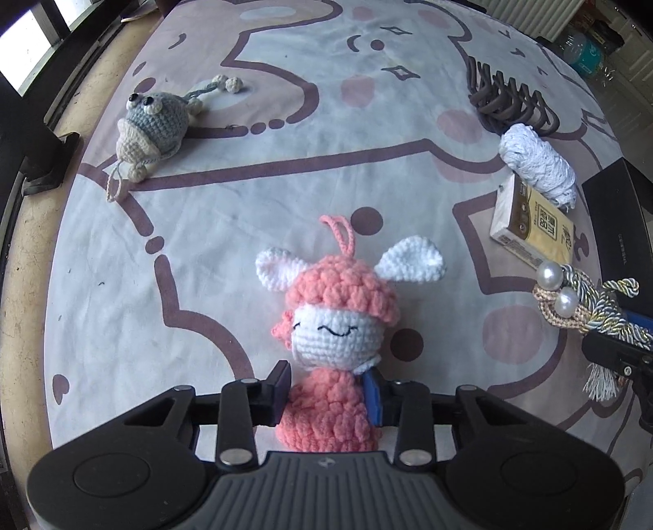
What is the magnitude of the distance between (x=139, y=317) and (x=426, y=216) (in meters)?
0.21

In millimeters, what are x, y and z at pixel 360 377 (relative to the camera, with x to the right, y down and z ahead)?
(16, 37, 136)

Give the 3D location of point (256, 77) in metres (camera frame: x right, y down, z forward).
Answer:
(-0.061, -0.195, 0.213)

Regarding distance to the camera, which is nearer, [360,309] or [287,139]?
[360,309]

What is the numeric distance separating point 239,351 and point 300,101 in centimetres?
19.6

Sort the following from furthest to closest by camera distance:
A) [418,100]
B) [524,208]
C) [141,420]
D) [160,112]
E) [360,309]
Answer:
[418,100] → [524,208] → [160,112] → [360,309] → [141,420]

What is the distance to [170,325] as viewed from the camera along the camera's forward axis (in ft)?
0.57

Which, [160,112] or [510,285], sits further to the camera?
[510,285]

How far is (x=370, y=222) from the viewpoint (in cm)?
19.4

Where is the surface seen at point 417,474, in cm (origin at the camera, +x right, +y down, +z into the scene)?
(1.9, 3.7, 5.4)

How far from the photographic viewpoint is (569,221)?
0.613ft

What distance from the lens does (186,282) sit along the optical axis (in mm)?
180

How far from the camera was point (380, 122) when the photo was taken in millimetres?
210

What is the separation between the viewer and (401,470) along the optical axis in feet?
0.19

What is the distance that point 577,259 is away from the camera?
0.688 ft

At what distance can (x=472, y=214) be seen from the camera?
0.20 metres

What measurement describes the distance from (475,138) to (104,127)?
0.35m

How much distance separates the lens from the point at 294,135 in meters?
0.20

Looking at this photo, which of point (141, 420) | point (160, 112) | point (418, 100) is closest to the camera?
point (141, 420)

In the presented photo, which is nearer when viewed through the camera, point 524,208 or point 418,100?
point 524,208

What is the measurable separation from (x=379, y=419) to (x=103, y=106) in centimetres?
46.7

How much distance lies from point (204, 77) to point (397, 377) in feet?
0.99

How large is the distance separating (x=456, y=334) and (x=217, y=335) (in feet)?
0.50
